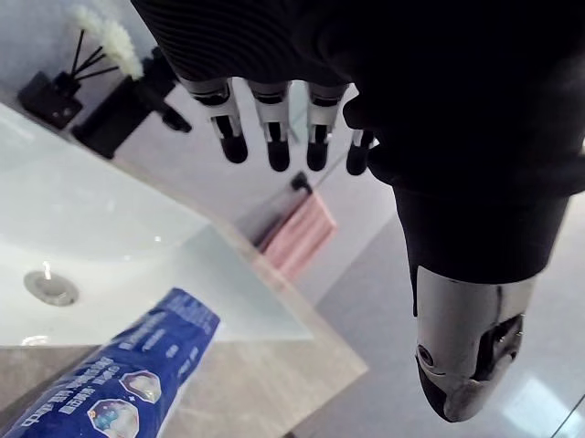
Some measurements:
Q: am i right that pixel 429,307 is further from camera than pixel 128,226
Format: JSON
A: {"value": false}
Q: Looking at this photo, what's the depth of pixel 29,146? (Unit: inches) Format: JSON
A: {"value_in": 10.6}
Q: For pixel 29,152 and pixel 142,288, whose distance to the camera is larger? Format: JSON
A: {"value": "pixel 142,288"}
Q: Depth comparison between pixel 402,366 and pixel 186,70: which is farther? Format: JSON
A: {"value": "pixel 402,366"}
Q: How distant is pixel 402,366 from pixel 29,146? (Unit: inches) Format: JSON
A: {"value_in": 61.0}
